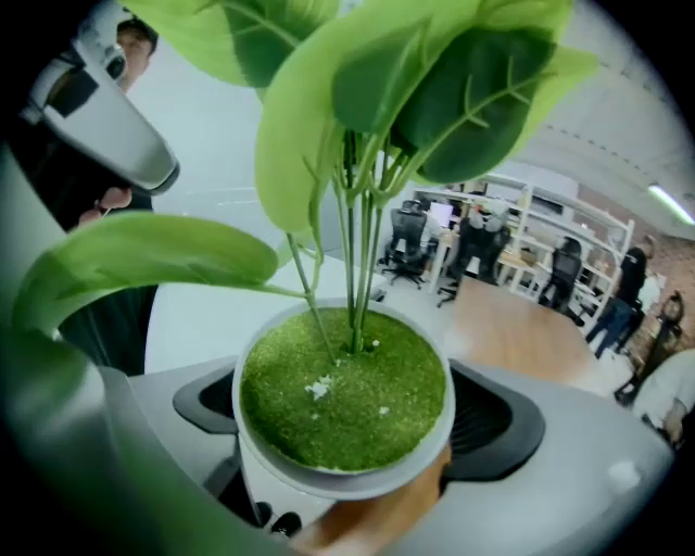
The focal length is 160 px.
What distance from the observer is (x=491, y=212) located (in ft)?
3.540

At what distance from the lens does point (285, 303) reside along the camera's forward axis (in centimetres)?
35.0

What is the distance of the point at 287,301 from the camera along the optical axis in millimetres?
361
